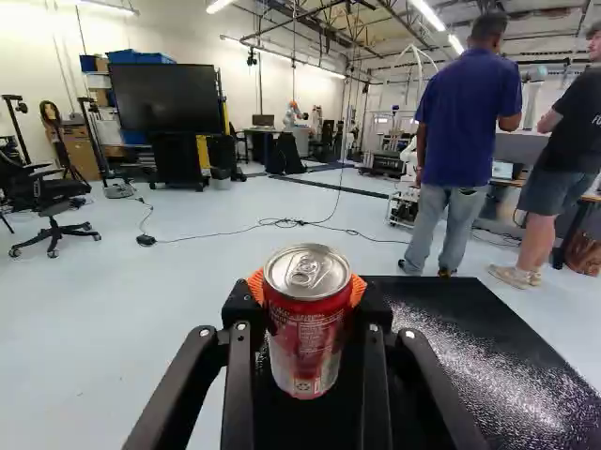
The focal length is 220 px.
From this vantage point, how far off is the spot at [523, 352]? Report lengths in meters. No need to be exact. Looks like 0.34 meters.
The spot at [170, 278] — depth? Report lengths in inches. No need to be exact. Roughly 68 inches from the viewpoint.
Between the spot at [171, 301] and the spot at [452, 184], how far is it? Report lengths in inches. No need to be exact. It's about 82 inches.
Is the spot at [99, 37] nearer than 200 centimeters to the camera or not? No.
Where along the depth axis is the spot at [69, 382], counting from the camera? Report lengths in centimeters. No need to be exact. It's about 99 centimeters away.
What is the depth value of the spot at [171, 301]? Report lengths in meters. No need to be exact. Maybe 1.51 meters.
